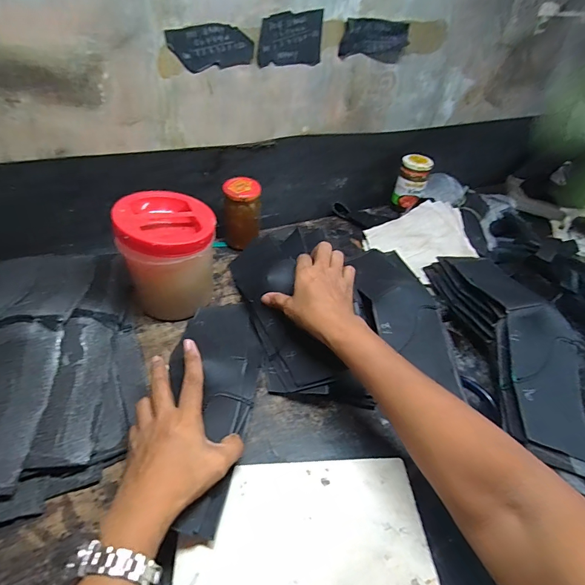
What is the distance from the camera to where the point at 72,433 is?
0.38 m

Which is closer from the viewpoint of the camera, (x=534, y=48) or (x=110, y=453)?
(x=110, y=453)

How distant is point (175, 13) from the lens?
1.565 ft

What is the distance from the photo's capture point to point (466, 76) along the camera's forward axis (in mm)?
720

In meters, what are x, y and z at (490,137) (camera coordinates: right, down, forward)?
(0.396, -0.310, 0.742)

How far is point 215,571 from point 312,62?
2.196 ft

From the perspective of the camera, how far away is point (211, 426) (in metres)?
0.37

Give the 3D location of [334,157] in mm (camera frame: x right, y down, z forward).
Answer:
(83, -267, 733)

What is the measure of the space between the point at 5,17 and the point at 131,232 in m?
0.28

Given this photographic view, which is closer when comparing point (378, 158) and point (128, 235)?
point (128, 235)

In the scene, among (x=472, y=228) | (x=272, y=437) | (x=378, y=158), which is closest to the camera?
(x=272, y=437)

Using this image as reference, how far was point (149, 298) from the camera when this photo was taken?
0.50m

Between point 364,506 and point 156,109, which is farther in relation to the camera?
point 156,109

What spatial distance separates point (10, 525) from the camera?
0.33 meters

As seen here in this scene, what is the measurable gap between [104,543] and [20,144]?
509mm

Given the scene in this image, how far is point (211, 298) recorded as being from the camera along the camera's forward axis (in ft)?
1.85

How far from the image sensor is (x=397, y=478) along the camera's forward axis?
1.226 feet

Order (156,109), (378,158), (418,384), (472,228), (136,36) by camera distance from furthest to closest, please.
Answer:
(378,158)
(472,228)
(156,109)
(136,36)
(418,384)

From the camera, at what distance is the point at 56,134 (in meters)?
0.51

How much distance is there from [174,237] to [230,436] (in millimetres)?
239

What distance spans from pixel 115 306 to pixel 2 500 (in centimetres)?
24.0

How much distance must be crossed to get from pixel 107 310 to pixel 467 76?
2.534ft

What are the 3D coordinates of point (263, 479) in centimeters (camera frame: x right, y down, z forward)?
(-2.8, 18.3, 36.1)
